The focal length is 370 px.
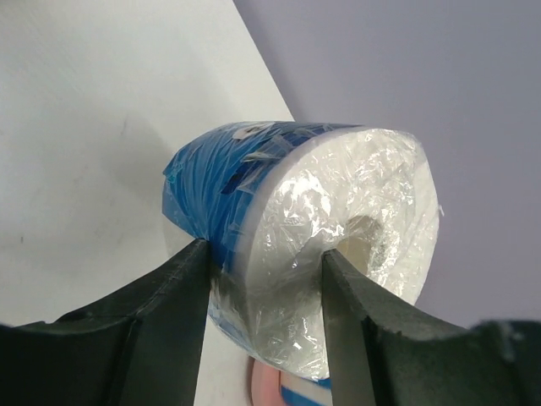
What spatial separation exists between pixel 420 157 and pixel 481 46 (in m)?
0.232

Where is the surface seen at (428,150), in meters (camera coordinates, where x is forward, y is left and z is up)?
(0.432, -0.189, 0.062)

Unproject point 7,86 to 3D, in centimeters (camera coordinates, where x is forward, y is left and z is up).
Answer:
(24.2, 17.3, 7.6)

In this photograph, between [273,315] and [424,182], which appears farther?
[424,182]

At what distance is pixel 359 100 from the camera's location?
0.424m

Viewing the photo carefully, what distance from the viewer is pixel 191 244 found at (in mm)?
132

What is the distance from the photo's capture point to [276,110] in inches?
18.02

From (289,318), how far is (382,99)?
34.0cm

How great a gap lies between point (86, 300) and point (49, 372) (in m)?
0.276

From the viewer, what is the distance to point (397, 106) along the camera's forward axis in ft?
1.324

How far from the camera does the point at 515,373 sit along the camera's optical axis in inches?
1.21

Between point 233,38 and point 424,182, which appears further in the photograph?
point 233,38

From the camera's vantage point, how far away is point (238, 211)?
0.407 ft

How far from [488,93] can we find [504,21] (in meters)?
0.070

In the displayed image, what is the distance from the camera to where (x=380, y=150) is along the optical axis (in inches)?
5.47

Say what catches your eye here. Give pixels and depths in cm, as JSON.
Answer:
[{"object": "roll", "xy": [302, 203], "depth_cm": 12.4}]

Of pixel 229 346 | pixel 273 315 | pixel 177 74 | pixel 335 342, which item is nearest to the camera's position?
pixel 335 342

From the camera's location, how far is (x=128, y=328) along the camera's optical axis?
0.216 ft
